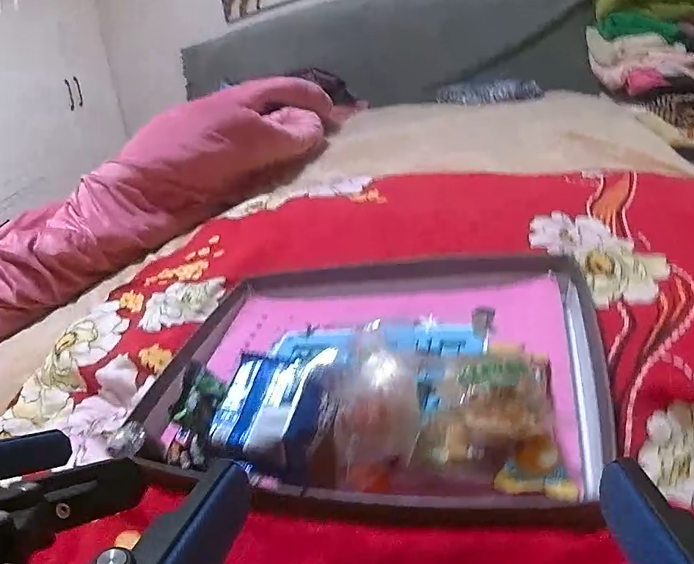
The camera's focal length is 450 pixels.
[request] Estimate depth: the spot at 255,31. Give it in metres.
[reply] 2.152 metres from the camera.
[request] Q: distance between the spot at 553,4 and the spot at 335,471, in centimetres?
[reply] About 214.6 centimetres, straight-line.
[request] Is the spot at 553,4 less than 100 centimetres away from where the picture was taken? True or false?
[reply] False.
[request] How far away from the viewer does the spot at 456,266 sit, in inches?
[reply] About 14.5 inches from the camera.
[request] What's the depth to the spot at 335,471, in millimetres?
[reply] Somewhere near 203 millimetres.
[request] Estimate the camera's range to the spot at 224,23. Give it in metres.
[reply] 2.257 metres from the camera.
